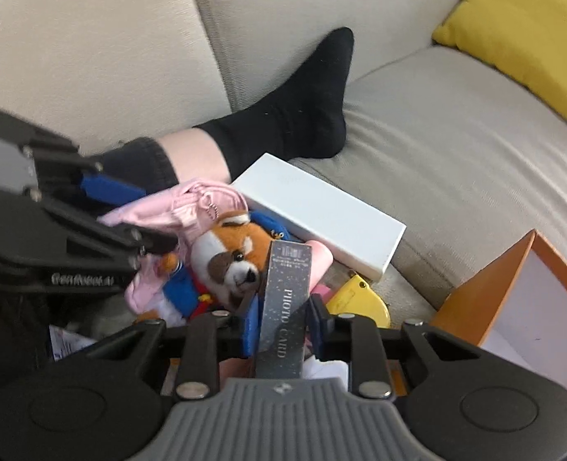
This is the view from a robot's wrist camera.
Camera distance of the spot at (x=53, y=59)? Roughly is fine. Answer in a sentence.
=> The depth of the spot at (x=53, y=59) is 195 mm.
Check which of the spot at (x=541, y=214) and the open orange box is farther from the camera. Answer in a sentence.
=> Measured from the camera, the farther of the spot at (x=541, y=214) and the open orange box is the spot at (x=541, y=214).
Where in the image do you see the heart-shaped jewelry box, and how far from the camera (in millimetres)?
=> I don't see a heart-shaped jewelry box.
What's the distance to the plush animal from the camera position? Roughly is fine. Answer in a sentence.
=> From where the picture was taken, the plush animal is about 202 mm away.
Is a dark box visible?
=> yes
